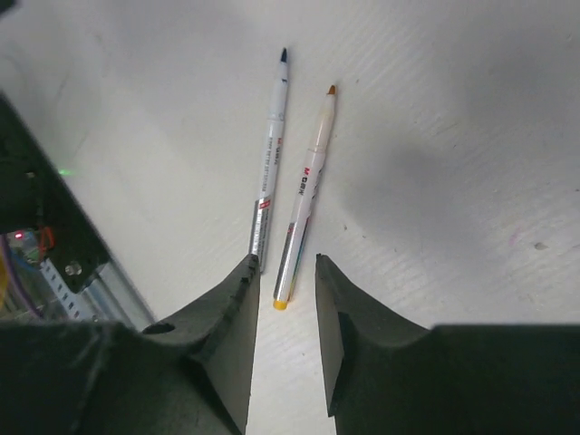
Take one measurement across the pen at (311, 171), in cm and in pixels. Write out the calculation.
Physical size ~ 13.4 cm
Edges: (278, 309), (332, 85)
Apparent size = sqrt((332 - 278)**2 + (309 - 85)**2) = 230 px
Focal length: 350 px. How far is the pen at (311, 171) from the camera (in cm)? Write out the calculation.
Depth = focal length * physical size / apparent size = 350 * 13.4 / 230 = 20.4 cm
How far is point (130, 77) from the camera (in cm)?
23.9
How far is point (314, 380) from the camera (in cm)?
22.9
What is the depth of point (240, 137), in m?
0.210
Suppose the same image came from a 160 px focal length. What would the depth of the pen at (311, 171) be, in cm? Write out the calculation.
Depth = focal length * physical size / apparent size = 160 * 13.4 / 230 = 9.3 cm
